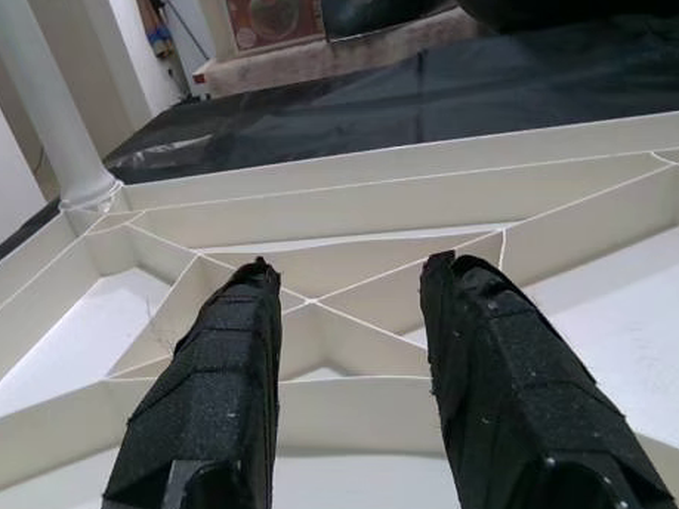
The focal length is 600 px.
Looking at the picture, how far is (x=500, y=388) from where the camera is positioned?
0.236 feet

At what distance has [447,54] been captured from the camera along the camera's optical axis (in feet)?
2.53

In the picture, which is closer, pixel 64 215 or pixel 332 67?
pixel 64 215

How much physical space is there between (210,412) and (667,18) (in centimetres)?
78.8

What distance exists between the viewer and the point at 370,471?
22.8 cm

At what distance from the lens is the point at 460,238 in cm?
31.3

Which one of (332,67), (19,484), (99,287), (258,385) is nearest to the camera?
(258,385)

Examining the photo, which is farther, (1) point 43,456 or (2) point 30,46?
(2) point 30,46

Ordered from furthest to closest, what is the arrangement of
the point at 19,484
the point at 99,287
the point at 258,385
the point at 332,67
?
the point at 332,67 > the point at 99,287 > the point at 19,484 > the point at 258,385

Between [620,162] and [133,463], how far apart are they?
34.1 centimetres

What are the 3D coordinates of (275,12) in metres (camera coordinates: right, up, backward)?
(-0.118, 0.456, -1.117)

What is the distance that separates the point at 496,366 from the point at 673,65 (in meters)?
0.61

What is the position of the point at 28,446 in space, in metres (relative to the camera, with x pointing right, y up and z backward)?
(-0.133, -0.082, -0.259)

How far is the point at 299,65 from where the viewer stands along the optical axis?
1.13 metres

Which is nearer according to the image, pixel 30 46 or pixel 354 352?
pixel 354 352

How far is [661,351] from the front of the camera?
25.4cm

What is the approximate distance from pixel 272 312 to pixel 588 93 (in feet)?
1.81

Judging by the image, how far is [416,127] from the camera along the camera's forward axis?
0.59 metres

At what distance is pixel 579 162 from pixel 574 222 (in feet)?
0.20

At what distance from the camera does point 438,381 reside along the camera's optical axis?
101 millimetres

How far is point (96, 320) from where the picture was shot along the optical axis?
38.6 centimetres

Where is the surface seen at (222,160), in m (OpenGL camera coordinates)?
(-0.120, 0.097, -0.618)

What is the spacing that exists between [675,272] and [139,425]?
0.29 metres
